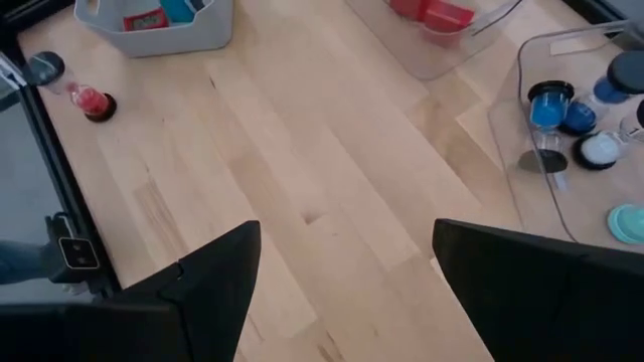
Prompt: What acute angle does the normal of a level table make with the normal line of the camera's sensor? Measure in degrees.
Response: Approx. 17 degrees.

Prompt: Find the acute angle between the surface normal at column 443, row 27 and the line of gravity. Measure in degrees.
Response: Approx. 87 degrees.

